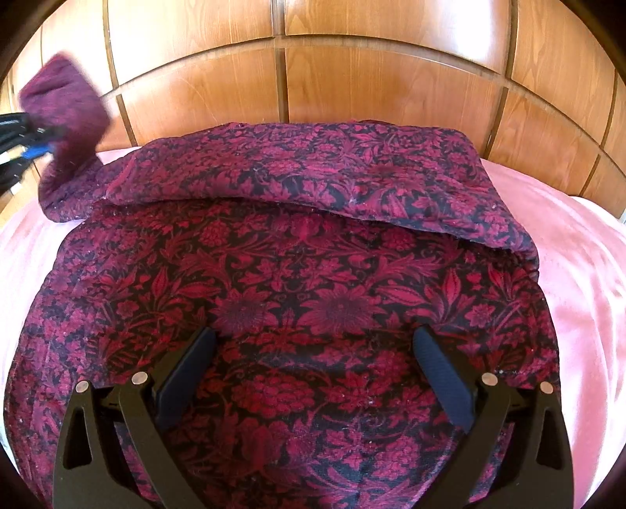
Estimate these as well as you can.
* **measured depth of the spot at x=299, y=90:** 12.6 inches
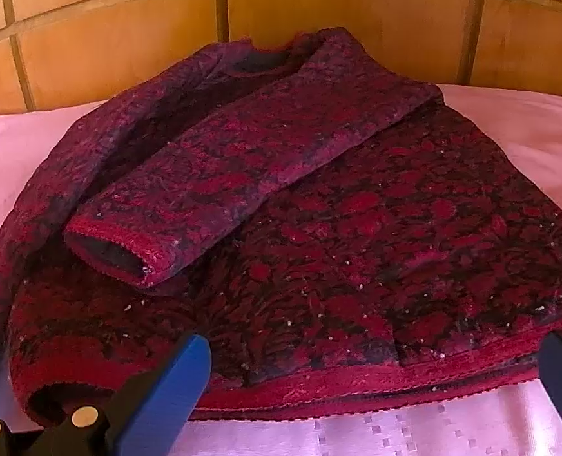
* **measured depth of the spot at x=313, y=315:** 6.4 inches
